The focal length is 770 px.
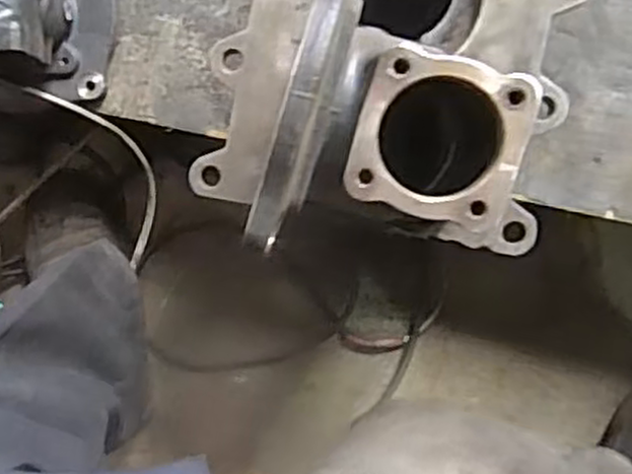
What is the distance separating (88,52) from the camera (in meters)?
0.607

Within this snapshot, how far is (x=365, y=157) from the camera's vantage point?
35.1 centimetres

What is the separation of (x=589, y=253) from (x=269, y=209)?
518 millimetres

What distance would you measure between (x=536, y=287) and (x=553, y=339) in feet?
0.169

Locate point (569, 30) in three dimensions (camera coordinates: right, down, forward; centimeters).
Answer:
(18.0, -15.1, 61.2)

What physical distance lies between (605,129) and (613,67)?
0.045 metres

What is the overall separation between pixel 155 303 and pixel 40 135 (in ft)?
0.706

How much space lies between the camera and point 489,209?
35.4 cm

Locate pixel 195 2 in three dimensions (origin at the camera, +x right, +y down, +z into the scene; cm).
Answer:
(-9.9, -19.1, 62.1)

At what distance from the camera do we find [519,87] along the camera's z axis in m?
0.351

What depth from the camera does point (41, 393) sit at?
0.407 meters

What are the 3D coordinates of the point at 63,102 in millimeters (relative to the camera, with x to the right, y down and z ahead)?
(-207, -111, 608)

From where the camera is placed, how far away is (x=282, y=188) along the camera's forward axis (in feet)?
1.063

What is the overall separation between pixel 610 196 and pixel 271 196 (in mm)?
378

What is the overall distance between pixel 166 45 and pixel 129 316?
235 millimetres

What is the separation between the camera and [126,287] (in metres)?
0.665

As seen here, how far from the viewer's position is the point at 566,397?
30.70 inches

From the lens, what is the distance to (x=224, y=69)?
0.471m

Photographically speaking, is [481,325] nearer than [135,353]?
No

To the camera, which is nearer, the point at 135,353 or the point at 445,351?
the point at 135,353
